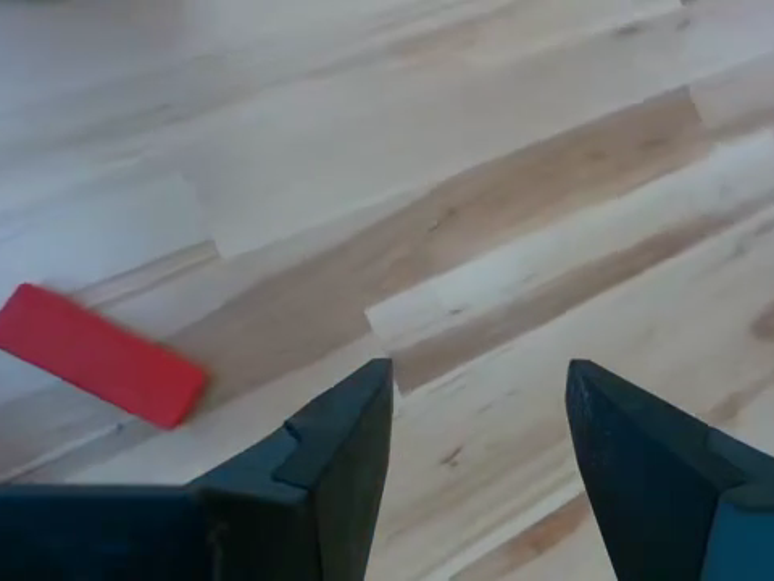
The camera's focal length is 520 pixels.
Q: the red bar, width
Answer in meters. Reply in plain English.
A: 0.027 m wide.
